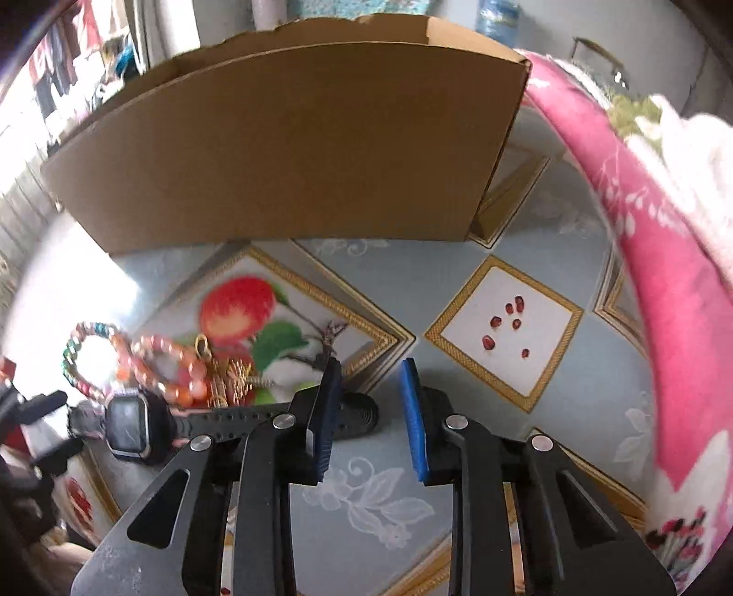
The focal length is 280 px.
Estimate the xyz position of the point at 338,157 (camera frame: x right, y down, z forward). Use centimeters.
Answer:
(-1.7, -6.8, 12.0)

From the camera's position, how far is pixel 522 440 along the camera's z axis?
108 millimetres

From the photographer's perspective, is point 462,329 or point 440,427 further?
point 462,329

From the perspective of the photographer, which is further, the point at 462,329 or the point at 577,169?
the point at 577,169

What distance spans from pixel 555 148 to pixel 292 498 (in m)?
0.34

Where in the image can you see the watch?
(128, 427)

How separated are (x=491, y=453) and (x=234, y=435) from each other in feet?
0.35

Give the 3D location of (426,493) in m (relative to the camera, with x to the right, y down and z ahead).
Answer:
(0.023, 0.083, 0.101)

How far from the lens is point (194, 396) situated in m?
0.12

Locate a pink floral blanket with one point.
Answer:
[642, 257]

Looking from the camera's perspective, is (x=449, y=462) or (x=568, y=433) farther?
(x=568, y=433)

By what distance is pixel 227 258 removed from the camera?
0.16m

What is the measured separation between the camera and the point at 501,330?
0.13 metres

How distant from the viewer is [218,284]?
0.15m

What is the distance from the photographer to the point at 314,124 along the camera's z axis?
10.6cm

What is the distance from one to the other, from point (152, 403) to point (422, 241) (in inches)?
6.94

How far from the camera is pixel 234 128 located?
0.10m

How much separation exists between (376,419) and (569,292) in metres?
0.13

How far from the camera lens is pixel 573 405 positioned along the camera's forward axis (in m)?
0.11
